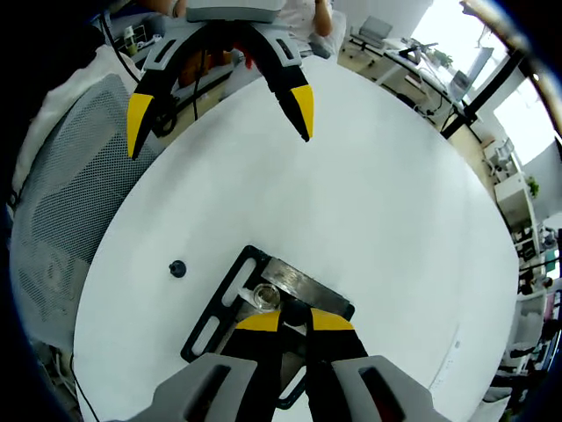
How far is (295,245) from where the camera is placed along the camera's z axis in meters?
0.199

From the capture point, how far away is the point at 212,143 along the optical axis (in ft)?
0.729

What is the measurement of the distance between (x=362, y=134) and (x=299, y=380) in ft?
1.186

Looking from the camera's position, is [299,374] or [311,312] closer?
[311,312]

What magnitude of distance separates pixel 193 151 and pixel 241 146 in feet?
0.223

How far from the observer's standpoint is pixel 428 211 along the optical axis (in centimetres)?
24.9

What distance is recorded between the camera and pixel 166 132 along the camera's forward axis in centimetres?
96.1

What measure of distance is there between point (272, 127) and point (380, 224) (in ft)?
0.660

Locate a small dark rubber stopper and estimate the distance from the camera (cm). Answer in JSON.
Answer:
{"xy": [296, 309], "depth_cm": 11.6}

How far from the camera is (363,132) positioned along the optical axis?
0.898 ft

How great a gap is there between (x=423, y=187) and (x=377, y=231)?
0.150m

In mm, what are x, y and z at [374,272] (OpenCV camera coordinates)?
(102, 60, 204)

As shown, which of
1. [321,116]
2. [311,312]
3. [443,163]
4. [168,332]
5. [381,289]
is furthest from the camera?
[443,163]

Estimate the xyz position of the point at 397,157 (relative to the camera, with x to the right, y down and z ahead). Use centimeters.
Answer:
(18.6, -11.2, 27.0)

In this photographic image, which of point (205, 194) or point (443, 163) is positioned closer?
point (205, 194)

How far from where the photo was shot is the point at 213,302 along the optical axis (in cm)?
16.4

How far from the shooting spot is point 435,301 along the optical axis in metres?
0.204

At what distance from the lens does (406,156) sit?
0.908 ft
